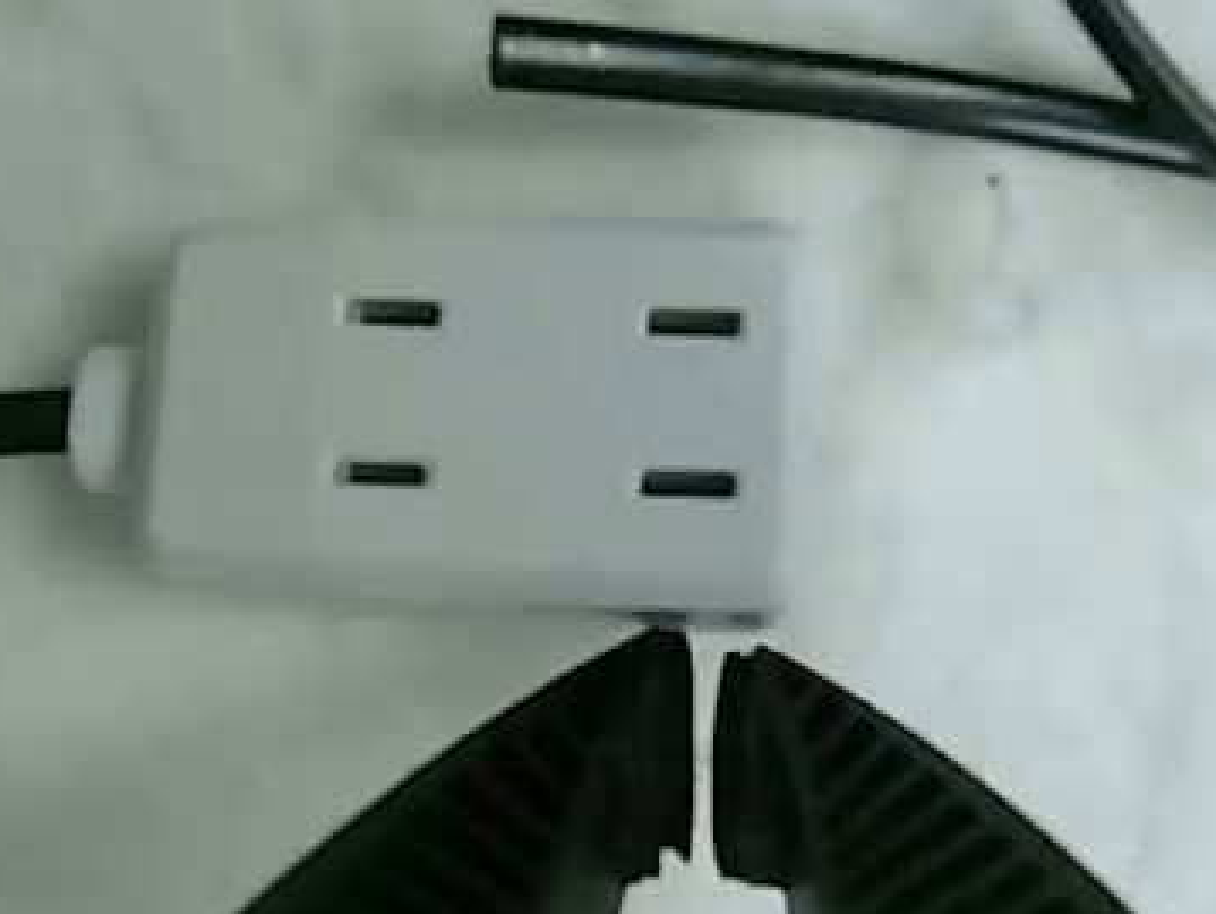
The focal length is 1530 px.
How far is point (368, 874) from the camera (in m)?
0.101
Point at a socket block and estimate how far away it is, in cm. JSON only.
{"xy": [480, 450], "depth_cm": 12.4}
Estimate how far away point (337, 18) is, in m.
0.128
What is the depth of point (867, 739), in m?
0.121
